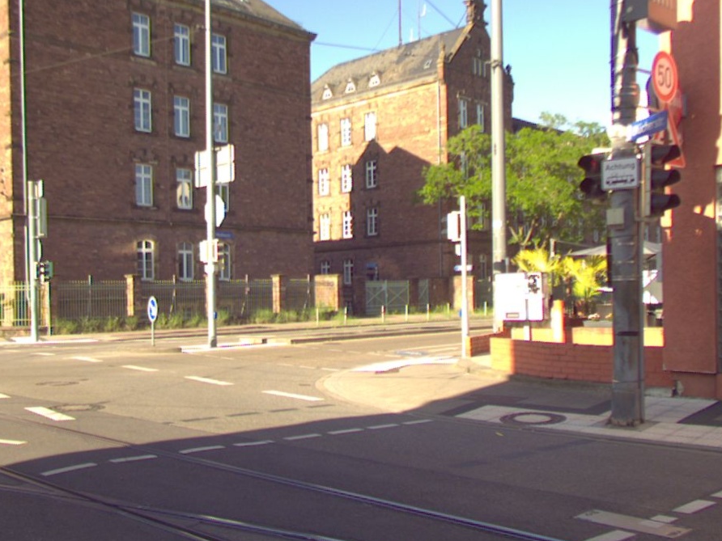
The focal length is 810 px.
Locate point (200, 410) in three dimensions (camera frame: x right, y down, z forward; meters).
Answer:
(-2.23, 1.88, 10.94)

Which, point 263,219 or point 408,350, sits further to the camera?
point 263,219

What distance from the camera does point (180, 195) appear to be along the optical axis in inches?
1731

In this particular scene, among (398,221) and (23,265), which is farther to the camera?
(398,221)

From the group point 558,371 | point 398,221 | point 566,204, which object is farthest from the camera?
point 398,221

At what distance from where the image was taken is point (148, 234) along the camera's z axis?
133 feet

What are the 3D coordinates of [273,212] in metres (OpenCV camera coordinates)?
(-5.25, -3.36, 47.73)

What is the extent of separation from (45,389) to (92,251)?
2579cm

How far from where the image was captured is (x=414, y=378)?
1463 centimetres

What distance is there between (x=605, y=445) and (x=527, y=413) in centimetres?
182

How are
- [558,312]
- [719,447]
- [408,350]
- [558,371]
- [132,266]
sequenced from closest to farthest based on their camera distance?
[719,447], [558,371], [558,312], [408,350], [132,266]

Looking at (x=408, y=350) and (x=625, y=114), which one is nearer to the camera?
(x=625, y=114)

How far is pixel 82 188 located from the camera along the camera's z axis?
37.8 meters

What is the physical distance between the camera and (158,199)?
41271 mm

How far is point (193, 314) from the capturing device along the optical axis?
42693 millimetres

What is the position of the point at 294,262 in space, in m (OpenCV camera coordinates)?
(-4.14, -0.49, 48.87)

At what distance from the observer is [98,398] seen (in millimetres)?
12511

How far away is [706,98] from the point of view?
36.2 feet

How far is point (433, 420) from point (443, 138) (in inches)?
2065

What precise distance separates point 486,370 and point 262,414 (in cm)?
488

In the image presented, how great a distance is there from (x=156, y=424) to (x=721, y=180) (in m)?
7.71

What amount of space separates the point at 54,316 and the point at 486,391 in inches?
1046

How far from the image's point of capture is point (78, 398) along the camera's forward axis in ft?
40.4
